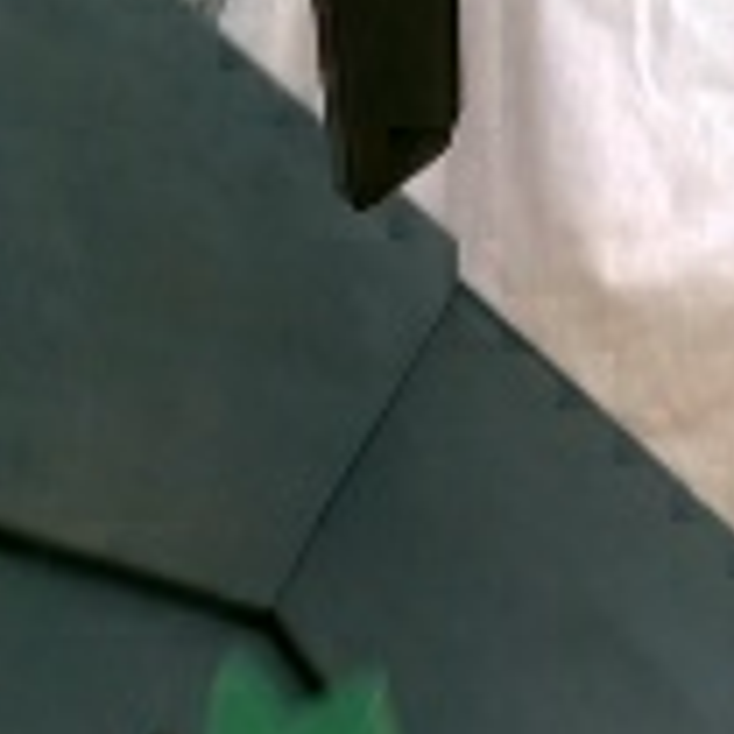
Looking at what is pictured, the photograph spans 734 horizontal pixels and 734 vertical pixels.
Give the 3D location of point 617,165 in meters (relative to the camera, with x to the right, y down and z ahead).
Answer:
(0.163, -0.097, 0.720)

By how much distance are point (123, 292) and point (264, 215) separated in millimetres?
95

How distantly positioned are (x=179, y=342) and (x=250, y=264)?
5.5 cm

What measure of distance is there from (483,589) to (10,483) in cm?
20.5

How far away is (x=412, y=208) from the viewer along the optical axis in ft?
2.128

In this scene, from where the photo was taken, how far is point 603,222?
2.339 ft

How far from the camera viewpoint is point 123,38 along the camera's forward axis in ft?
1.665

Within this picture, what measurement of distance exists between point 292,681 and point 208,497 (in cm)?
7.0

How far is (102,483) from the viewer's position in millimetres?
458

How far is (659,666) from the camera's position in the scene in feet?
1.538

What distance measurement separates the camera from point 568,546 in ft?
1.707

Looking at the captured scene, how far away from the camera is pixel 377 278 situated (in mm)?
613

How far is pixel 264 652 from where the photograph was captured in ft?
1.640

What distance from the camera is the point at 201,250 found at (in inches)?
20.34

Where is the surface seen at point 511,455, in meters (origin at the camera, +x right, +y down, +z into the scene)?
(0.075, 0.034, 0.565)

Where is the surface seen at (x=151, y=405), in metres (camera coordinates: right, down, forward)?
(-0.088, 0.014, 0.482)

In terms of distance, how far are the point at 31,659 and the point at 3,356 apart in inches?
3.78
